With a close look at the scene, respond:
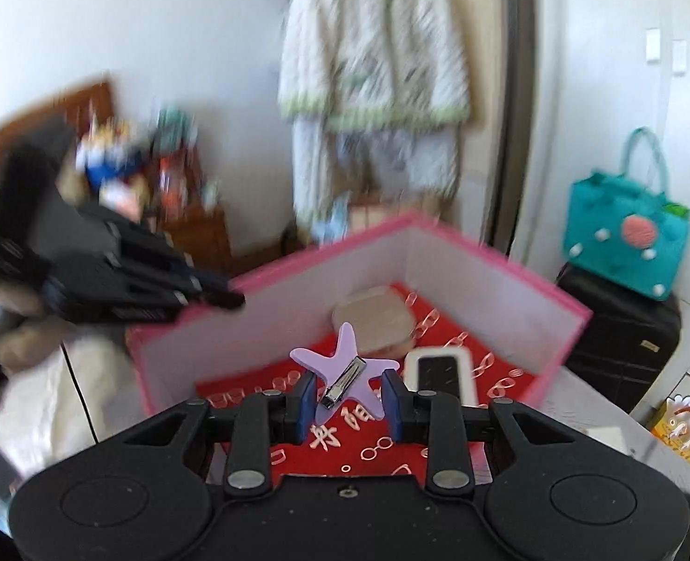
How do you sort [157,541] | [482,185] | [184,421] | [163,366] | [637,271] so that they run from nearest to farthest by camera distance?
[157,541]
[184,421]
[163,366]
[637,271]
[482,185]

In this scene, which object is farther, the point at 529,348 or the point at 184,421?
the point at 529,348

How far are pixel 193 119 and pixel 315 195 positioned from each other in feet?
2.12

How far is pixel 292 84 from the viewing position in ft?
2.58

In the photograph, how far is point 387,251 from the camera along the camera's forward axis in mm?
351

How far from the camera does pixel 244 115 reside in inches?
51.91

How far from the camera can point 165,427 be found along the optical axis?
0.07 metres

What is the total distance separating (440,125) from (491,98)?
201 mm

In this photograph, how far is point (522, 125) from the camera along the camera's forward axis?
895 mm

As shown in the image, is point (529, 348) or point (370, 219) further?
point (370, 219)

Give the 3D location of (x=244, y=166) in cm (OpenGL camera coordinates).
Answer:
(-44.4, 50.8, -143.3)

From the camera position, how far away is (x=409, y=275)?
1.240 feet

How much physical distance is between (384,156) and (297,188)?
1.895 feet

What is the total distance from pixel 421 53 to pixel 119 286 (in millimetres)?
1054

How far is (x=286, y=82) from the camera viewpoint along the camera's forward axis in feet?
2.59

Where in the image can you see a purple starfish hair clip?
(342, 350)

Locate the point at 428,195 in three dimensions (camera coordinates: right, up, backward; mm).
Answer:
(291, 298, -1165)

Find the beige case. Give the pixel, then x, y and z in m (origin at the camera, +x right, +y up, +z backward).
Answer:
(374, 314), at (0.029, -0.033, -0.340)

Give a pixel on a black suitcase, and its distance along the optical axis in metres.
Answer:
(618, 341), 0.614 metres

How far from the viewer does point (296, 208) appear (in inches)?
41.67
